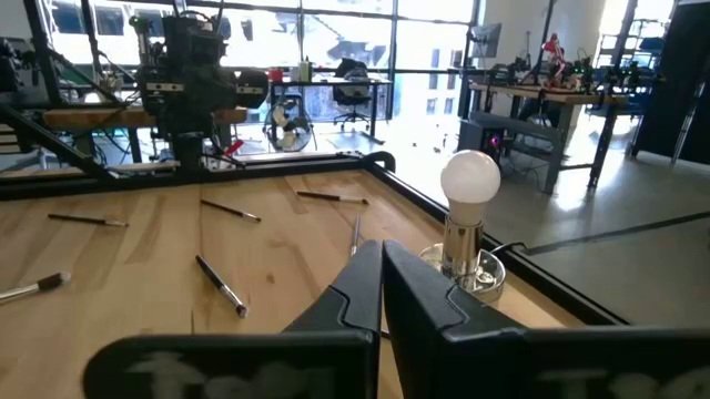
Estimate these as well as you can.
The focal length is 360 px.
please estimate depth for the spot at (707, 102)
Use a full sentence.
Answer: The distance from the camera to the spot at (707, 102) is 3.58 m.
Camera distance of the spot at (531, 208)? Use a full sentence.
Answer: The distance from the camera to the spot at (531, 208) is 2.81 m.
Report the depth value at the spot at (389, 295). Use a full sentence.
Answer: The distance from the camera to the spot at (389, 295) is 0.09 m.
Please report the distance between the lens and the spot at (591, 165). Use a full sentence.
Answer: By my estimate, the spot at (591, 165) is 3.26 m from the camera.
